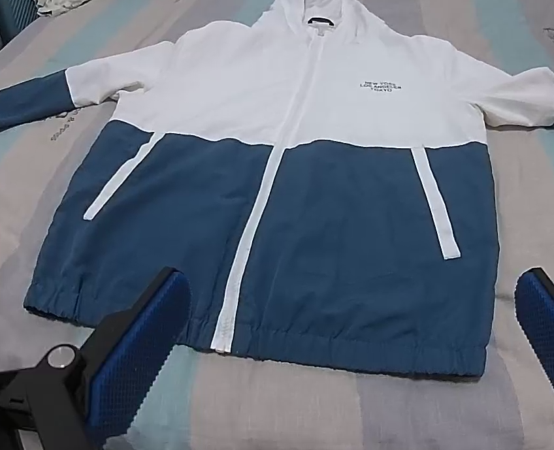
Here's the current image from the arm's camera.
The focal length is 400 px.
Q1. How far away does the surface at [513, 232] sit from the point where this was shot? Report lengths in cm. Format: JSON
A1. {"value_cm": 41.4}

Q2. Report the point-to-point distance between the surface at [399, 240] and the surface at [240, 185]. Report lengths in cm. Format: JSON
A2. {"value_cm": 19.5}

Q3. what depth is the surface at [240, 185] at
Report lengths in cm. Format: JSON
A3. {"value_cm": 47.9}

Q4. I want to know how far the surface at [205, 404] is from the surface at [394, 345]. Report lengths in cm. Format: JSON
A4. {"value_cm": 17.7}

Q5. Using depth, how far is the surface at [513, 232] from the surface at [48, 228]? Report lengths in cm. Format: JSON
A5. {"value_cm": 57.7}

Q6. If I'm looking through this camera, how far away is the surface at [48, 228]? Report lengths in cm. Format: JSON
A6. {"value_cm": 47.1}

